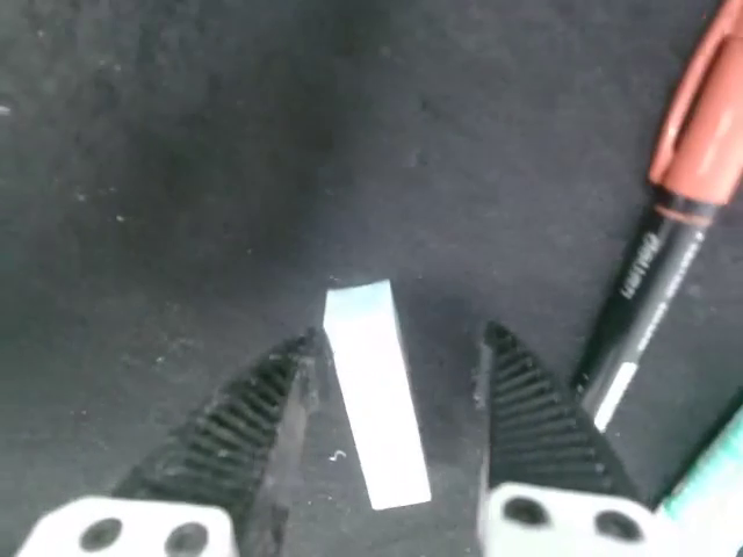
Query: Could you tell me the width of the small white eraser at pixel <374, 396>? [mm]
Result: approx. 15 mm
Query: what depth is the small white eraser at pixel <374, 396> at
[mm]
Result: approx. 121 mm
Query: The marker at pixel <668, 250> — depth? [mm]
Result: approx. 107 mm
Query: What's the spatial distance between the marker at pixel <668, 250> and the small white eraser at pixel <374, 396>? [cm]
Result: approx. 6.9 cm
